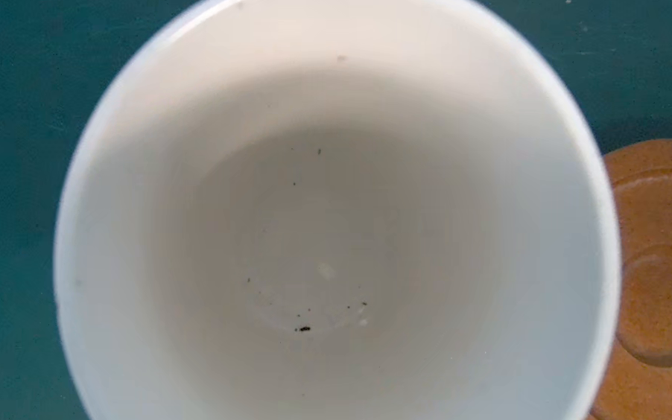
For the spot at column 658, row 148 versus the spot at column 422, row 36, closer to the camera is the spot at column 422, row 36.
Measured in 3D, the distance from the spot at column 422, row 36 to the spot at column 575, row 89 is 14.0cm.
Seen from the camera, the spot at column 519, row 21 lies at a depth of 19.2cm.
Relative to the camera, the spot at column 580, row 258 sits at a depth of 7.4cm.
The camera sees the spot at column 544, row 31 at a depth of 19.2cm.
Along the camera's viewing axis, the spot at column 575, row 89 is 19.2cm out.
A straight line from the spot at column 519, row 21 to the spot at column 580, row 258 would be 14.1cm long.
